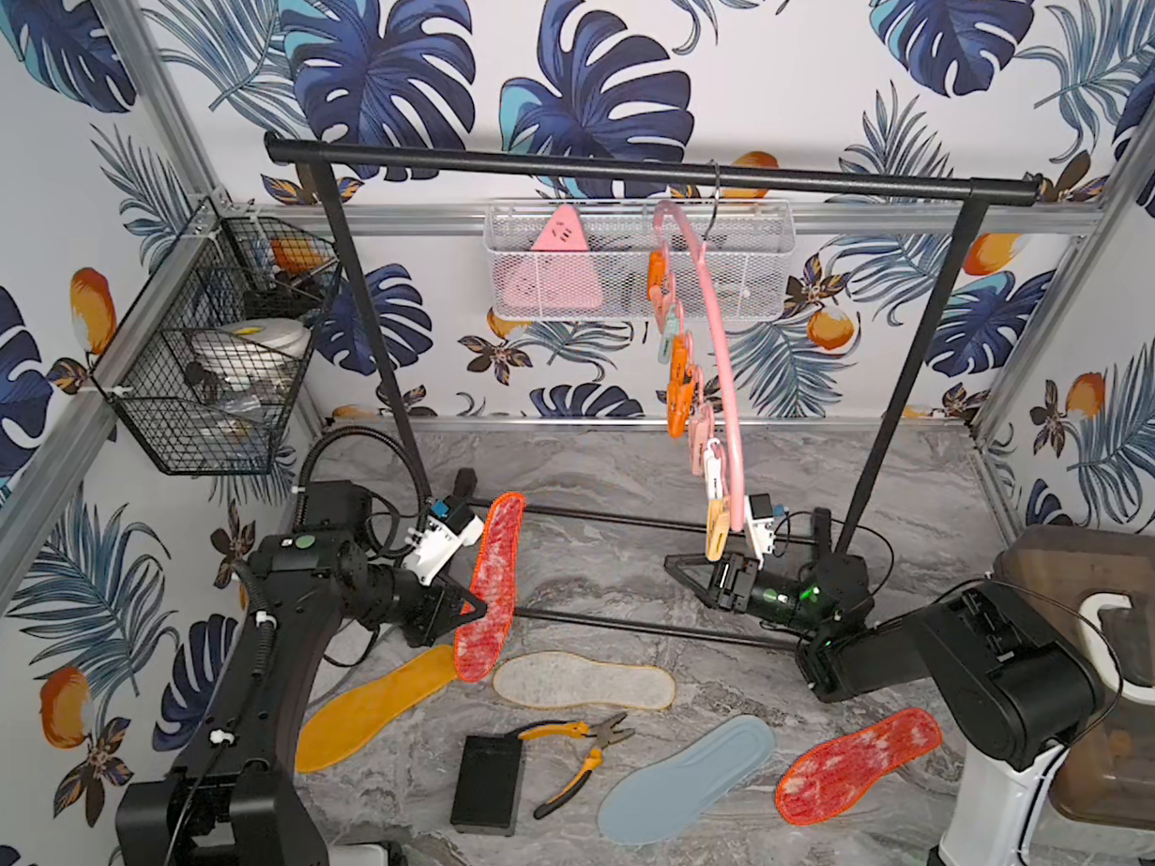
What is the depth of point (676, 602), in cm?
101.5
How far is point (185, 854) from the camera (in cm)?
45.4
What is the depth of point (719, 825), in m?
0.826
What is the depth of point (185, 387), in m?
0.839
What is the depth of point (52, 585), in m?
0.687
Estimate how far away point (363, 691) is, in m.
0.929
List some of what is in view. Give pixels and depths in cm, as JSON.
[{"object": "beige yellow-edged insole", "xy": [538, 680], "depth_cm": 93.0}, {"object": "black wire basket", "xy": [200, 366], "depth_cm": 85.7}, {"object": "white bowl in basket", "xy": [257, 355], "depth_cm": 81.3}, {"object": "pink triangle item", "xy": [552, 276], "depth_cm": 89.7}, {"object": "yellow handled pliers", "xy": [607, 731], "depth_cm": 88.4}, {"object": "small black box", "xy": [484, 800], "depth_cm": 80.8}]
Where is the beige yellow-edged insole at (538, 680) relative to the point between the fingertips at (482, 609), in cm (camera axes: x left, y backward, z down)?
-5.0, -12.6, 11.4
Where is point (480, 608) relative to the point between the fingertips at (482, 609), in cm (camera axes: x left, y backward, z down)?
0.1, 0.8, -0.2
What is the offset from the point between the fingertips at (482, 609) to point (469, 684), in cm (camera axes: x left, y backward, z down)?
4.1, -12.7, 11.9
